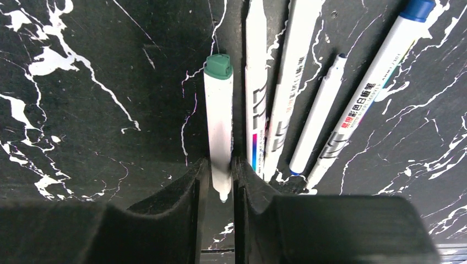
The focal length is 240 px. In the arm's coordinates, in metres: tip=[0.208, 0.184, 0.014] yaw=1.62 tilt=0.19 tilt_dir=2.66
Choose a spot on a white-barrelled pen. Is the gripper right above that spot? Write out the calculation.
White-barrelled pen: pixel (255, 69)
Where the gripper would land: (220, 162)
Offset right in the image ≈ 0.016 m
Offset up in the image ≈ 0.064 m
Image right, in the arm's axes = (cos(yaw), sin(yaw)) = (cos(1.62), sin(1.62)) = (-0.049, 0.999)
Image up, in the arm's axes = (-sin(yaw), cos(yaw)) = (-0.999, -0.049)
Move = offset right × image right + offset up × image up = 0.016 × (-0.049, 0.999) + 0.064 × (-0.999, -0.049) = (-0.065, 0.013) m
New position = tip + move = (0.208, 0.184) + (-0.065, 0.013) = (0.143, 0.197) m
Length of the move = √((-0.065)² + 0.013²) = 0.066 m
Lined up (within 0.02 m)? 0.066 ≥ 0.02, so no
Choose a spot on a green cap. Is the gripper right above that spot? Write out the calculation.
Green cap: pixel (218, 69)
Where the gripper would land: (220, 162)
Offset right in the image ≈ 0.000 m
Offset up in the image ≈ 0.066 m
Image right, in the arm's axes = (cos(yaw), sin(yaw)) = (cos(1.62), sin(1.62)) = (-0.049, 0.999)
Image up, in the arm's axes = (-sin(yaw), cos(yaw)) = (-0.999, -0.049)
Move = offset right × image right + offset up × image up = 0.000 × (-0.049, 0.999) + 0.066 × (-0.999, -0.049) = (-0.066, -0.003) m
New position = tip + move = (0.208, 0.184) + (-0.066, -0.003) = (0.142, 0.181) m
Length of the move = √((-0.066)² + (-0.003)²) = 0.066 m
Lined up (within 0.02 m)? 0.066 ≥ 0.02, so no
